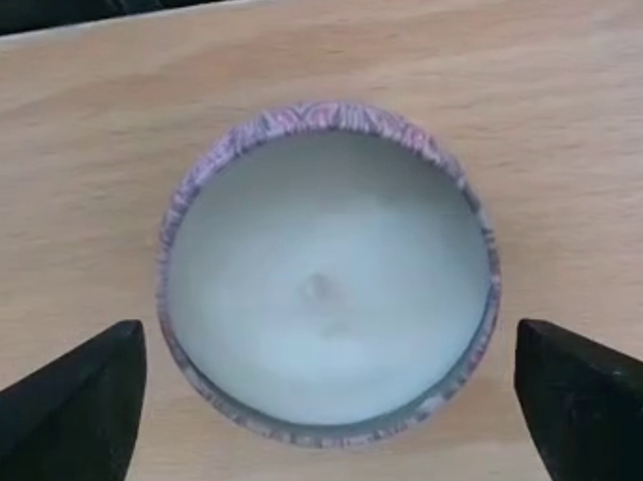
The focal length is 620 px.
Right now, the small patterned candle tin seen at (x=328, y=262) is 1.7 centimeters from the gripper tips.
